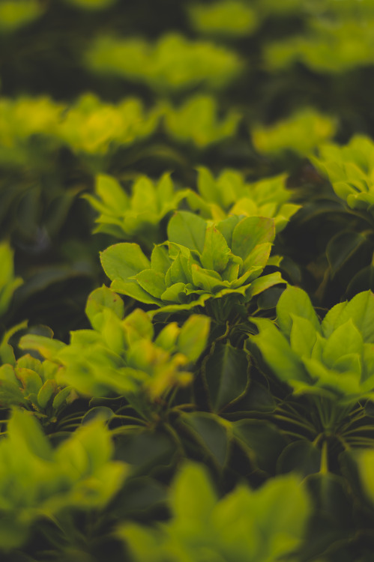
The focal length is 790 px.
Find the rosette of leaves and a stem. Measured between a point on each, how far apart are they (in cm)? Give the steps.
Rosette of leaves: pixel (124, 351), depth ≈ 42.1 cm
Stem: pixel (295, 422), depth ≈ 44.1 cm
Gap in the image plane ≈ 10.3 cm
Depth gap = 44.1 − 42.1 = 2.0 cm
Total distance = √(gap in the image plane² + depth gap²) = √(10.3² + 2.0²) = 10.5 cm
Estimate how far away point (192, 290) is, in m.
0.449
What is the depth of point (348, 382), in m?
0.399
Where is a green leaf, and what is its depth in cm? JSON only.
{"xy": [225, 375], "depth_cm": 43.8}
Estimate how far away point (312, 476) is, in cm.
40.9
